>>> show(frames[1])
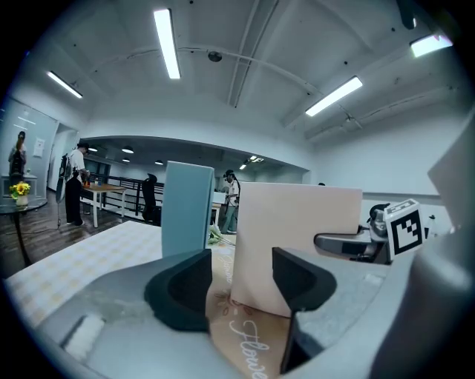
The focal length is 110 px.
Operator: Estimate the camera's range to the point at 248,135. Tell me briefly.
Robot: Estimated at 9 ft.
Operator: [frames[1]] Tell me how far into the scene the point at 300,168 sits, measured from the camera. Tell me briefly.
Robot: Somewhere near 10 ft.
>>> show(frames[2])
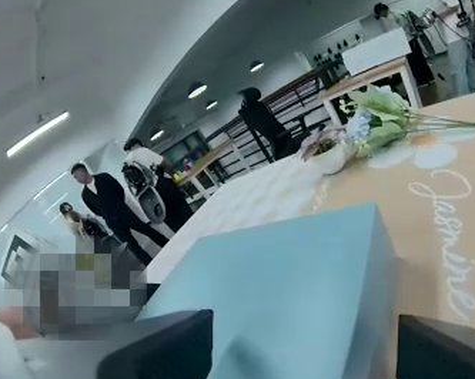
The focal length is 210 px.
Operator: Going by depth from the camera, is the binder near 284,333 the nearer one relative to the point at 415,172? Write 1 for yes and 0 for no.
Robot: 1
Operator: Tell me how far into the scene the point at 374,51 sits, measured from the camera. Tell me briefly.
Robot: Close to 5 ft.
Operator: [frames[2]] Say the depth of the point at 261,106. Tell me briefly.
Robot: 7 ft from the camera.
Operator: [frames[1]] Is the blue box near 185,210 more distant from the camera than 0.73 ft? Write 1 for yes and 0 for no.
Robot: 0
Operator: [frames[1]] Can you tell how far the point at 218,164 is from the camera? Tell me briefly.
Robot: I'd say 19 ft.
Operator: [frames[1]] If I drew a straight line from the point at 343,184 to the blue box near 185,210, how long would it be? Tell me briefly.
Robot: Roughly 11 ft in a straight line.
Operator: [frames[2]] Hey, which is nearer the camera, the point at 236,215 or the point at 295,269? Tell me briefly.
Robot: Closer: the point at 295,269
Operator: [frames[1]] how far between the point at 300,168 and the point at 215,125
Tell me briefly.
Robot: Around 9 ft, point to point.
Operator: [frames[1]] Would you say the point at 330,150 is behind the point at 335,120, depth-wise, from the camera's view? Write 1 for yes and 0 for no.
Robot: 1
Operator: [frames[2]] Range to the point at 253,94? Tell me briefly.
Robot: Roughly 7 ft.
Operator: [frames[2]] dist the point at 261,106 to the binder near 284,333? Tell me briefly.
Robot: Around 8 ft, point to point.
